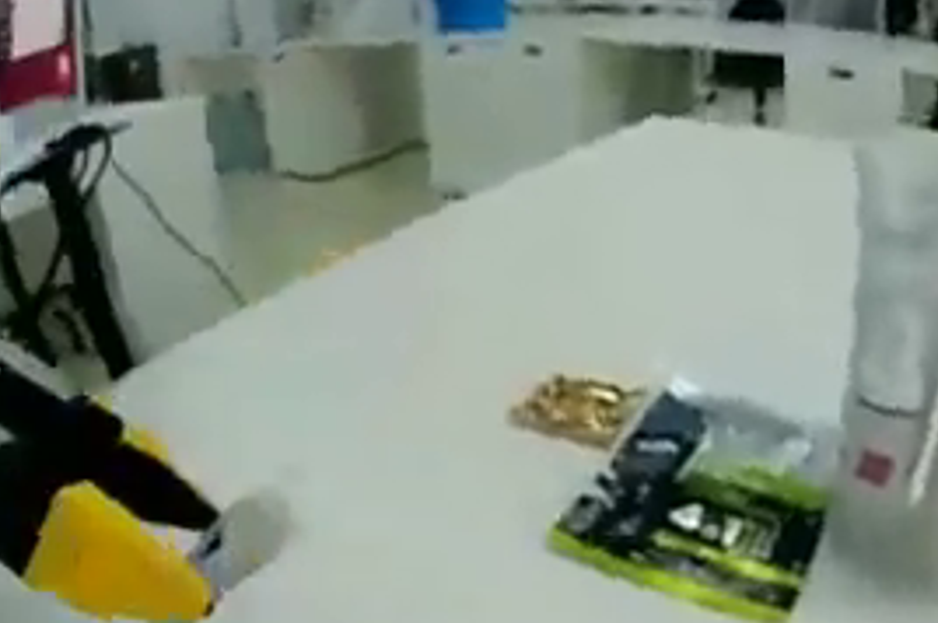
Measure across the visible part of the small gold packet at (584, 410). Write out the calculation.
Real size: about 6.6 cm
Opposite edges: (527, 396), (629, 421)
Size in the image = sqrt((629 - 527)^2 + (421 - 396)^2) = 105 px
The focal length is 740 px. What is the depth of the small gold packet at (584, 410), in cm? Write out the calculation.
Distance = focal length * real size / size in the image = 740 * 6.6 / 105 = 46.5 cm
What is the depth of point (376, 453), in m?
0.43
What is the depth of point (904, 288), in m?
0.27
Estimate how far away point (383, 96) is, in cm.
385.4
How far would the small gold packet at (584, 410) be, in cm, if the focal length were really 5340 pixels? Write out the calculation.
Distance = focal length * real size / size in the image = 5340 * 6.6 / 105 = 335.7 cm
